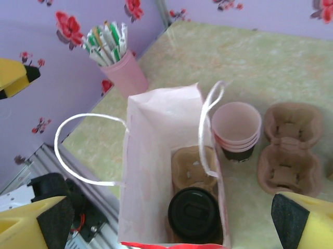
The gripper is lined up with the lidded cup @ (193,213) once it moves 1.6 inches right and 7.8 inches down.
With respect to the gripper tips, the lateral displacement of the bag @ (156,130) is 1.0 inches left.
The estimated depth of the bag @ (156,130) from the camera is 16.1 inches.
The axial distance from the jaws to the lidded cup @ (193,213) is 6.6 inches.
